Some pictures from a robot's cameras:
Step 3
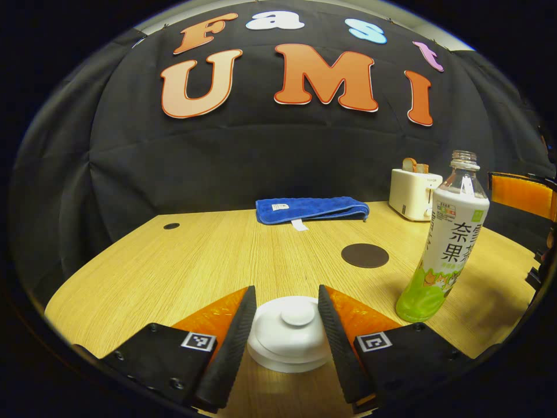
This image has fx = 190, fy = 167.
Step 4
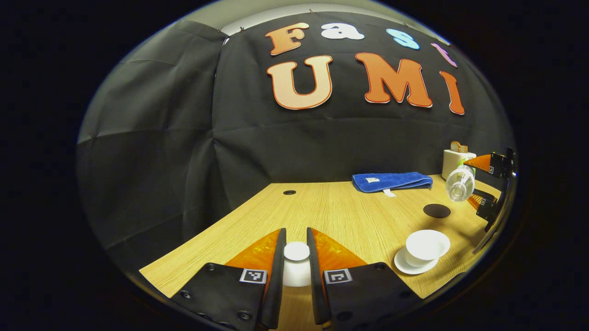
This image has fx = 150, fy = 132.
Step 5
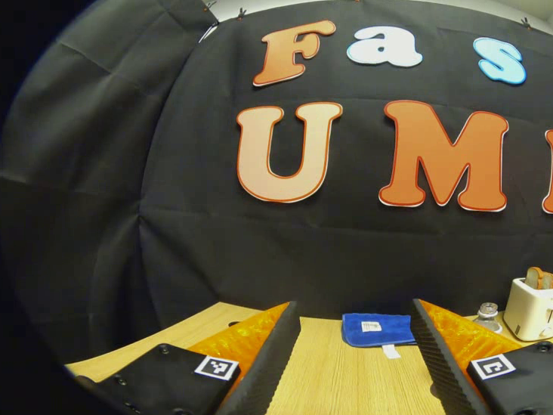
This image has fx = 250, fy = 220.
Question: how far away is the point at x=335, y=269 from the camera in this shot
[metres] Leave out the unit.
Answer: 0.624

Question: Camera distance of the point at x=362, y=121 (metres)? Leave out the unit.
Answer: 0.573

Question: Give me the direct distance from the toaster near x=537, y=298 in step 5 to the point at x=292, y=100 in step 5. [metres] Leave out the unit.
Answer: 0.874

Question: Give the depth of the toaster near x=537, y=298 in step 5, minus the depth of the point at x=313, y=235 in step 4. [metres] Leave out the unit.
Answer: 0.121

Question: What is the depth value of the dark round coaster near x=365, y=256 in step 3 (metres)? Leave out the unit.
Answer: 0.333

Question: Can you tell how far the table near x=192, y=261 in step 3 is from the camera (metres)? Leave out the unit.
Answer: 0.345

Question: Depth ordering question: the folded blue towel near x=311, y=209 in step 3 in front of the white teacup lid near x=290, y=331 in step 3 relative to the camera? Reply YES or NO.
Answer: NO

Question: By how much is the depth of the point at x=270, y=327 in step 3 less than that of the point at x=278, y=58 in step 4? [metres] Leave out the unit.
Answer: 0.439

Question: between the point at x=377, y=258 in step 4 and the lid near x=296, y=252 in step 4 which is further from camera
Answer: point at x=377, y=258 in step 4

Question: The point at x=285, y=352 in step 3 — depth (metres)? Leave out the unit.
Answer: 0.093

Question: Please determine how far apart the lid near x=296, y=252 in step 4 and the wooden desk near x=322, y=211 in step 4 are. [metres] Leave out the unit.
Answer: 0.349

